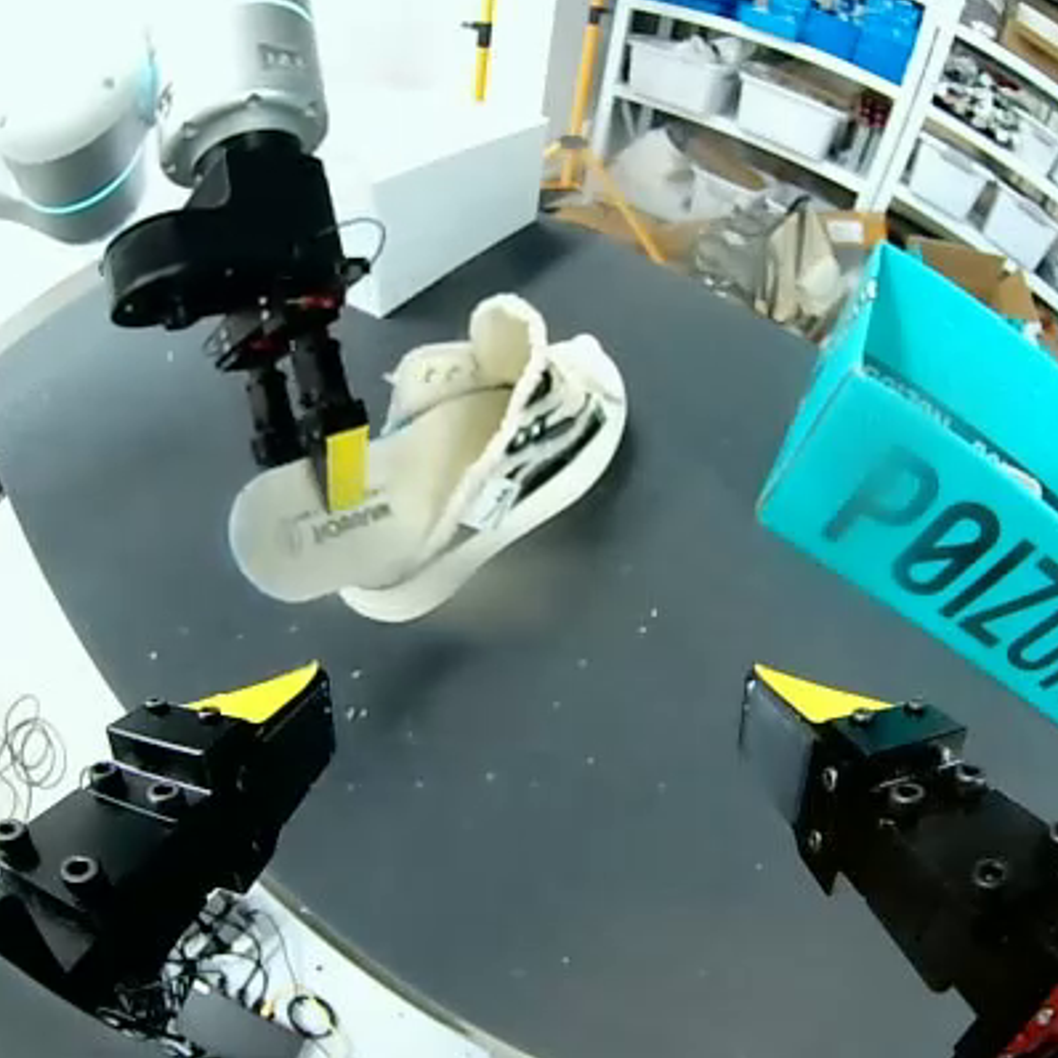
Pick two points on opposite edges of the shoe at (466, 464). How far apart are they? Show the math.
Actual span ≈ 12.6 cm
Edges: (396, 373), (521, 536)
Span in pixels = √((521 − 396)² + (536 − 373)²) = 205 px
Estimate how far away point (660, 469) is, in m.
0.427
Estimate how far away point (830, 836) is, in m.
0.069
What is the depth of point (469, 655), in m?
0.318
